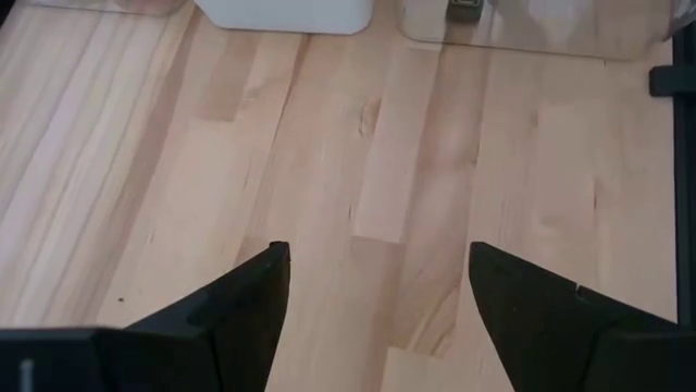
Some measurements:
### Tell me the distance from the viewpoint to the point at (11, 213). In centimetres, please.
Maybe 35 cm.

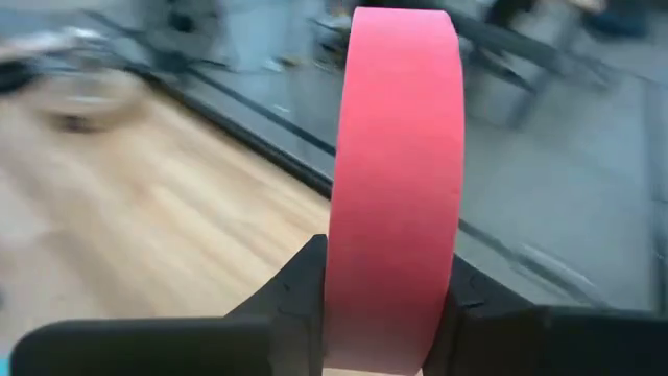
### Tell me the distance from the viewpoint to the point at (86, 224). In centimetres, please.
Maybe 39 cm.

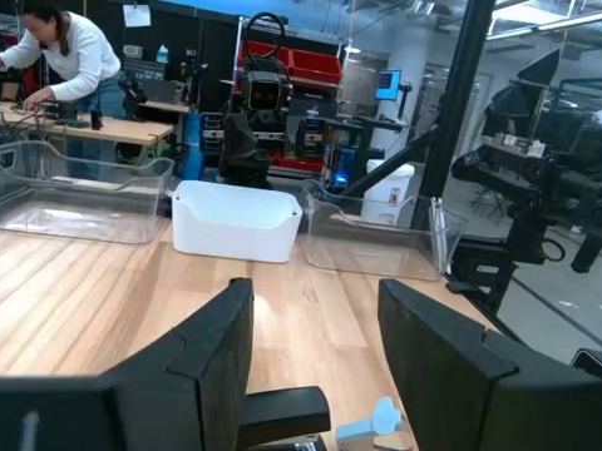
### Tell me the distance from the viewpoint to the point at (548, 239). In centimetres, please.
Maybe 88 cm.

